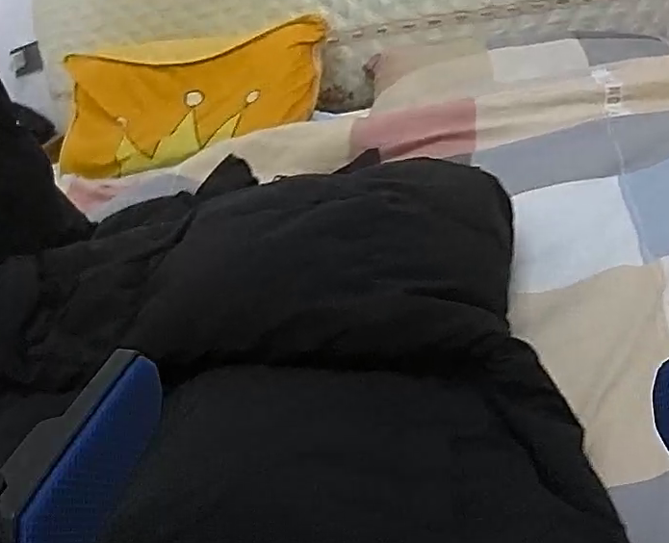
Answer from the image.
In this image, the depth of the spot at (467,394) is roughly 0.356 m.
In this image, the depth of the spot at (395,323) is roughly 0.367 m.
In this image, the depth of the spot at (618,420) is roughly 0.348 m.
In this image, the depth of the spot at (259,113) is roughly 1.061 m.
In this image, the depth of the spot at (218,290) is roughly 0.395 m.
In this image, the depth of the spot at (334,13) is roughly 1.160 m.
